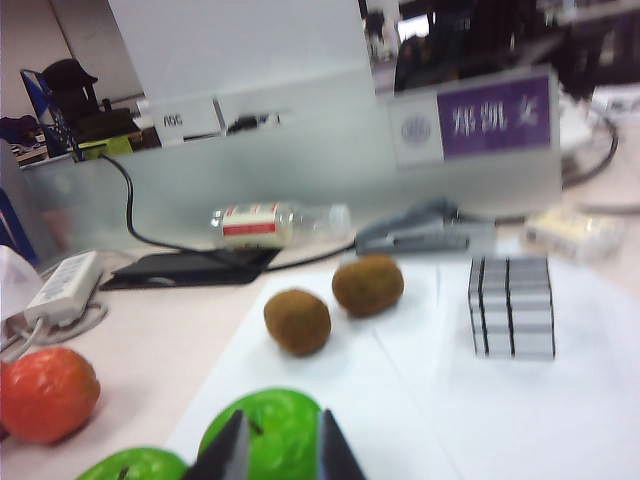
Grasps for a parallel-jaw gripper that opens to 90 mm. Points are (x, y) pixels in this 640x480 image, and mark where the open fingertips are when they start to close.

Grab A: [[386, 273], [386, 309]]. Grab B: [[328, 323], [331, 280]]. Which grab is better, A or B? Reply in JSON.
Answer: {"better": "A", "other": "slips"}

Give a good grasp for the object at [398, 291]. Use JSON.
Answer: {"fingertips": [[328, 294], [413, 291]]}

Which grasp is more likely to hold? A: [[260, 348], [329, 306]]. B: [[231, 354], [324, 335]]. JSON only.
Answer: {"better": "A", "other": "slips"}

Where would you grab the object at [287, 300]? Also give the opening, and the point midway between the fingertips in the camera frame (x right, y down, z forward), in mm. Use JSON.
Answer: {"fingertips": [[254, 337], [344, 316]], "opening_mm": 86, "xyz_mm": [-25, 83, 426]}

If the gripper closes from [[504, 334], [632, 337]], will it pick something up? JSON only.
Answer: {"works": false, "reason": "slips"}

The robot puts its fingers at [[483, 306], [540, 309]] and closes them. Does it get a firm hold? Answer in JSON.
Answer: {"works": false, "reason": "too_narrow"}

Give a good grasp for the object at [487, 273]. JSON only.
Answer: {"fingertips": [[459, 305], [567, 305]]}

